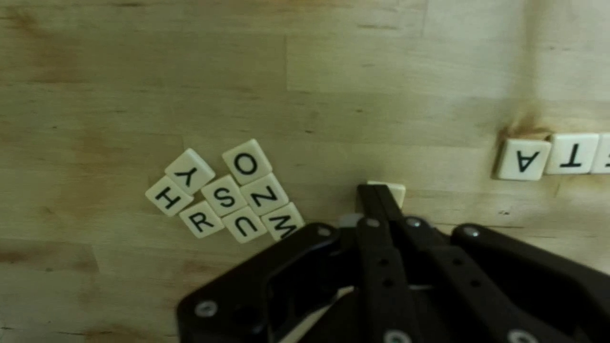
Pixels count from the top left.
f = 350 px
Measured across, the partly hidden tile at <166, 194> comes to 2cm.
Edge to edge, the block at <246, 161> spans 2cm.
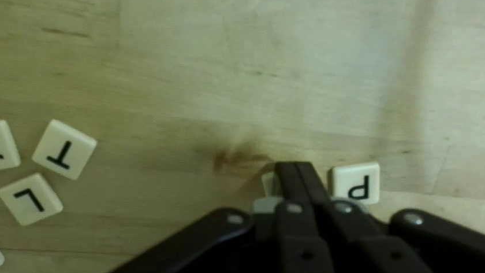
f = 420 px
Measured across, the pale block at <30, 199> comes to 2cm.
